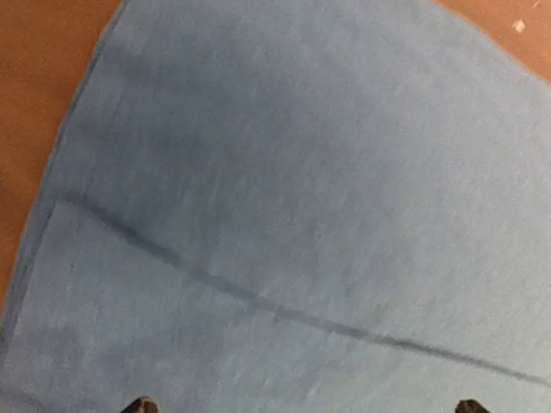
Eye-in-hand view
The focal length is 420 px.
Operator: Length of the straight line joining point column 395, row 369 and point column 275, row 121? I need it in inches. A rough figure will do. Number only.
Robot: 6
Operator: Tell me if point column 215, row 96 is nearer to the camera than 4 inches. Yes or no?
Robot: No.
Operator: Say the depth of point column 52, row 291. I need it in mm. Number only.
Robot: 169
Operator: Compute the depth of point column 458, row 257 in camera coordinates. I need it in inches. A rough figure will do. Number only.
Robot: 9
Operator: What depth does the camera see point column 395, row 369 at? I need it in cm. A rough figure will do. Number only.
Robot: 22
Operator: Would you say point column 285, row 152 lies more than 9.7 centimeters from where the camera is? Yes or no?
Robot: Yes.
